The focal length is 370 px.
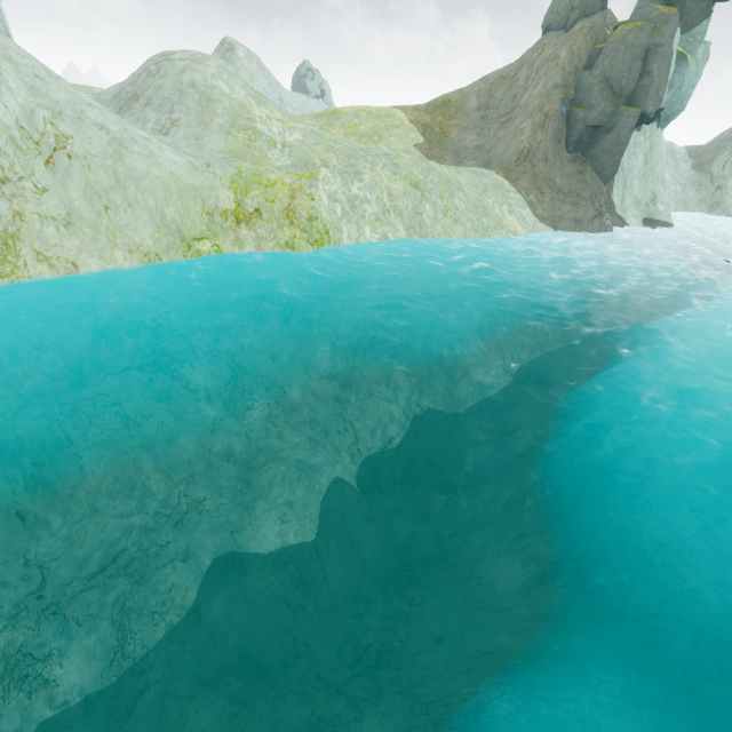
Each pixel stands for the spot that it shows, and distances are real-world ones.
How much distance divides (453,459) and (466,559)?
5.18 metres

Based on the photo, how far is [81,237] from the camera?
13.9 m

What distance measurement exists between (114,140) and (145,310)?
748cm

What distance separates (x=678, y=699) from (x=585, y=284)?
88.9ft

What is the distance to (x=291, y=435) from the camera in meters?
14.3

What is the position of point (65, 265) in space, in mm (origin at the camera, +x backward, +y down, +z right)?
(-13320, -3642, -10927)

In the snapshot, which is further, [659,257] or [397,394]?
[659,257]

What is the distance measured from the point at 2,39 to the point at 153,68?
28.8ft

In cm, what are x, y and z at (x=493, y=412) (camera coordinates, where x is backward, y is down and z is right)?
(-1877, 238, 654)

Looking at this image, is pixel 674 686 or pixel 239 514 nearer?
pixel 674 686

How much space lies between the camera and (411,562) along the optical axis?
15.1 m

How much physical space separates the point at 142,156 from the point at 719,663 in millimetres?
22983

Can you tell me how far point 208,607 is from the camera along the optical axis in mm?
10133

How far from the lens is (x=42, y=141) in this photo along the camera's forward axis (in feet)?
44.1

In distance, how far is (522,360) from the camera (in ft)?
74.7

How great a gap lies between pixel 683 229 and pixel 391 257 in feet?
151

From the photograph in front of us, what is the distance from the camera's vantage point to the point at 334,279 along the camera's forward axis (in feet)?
61.3

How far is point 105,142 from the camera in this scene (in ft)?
47.9

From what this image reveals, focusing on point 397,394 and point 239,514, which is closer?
point 239,514

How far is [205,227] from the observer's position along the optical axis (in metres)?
16.6

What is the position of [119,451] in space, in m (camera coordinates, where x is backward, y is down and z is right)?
(-11.70, 2.72, -7.88)

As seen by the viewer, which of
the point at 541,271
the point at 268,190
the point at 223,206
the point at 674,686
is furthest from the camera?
the point at 541,271

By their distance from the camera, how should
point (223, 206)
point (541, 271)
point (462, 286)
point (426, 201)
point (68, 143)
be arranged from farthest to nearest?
point (541, 271), point (426, 201), point (462, 286), point (223, 206), point (68, 143)
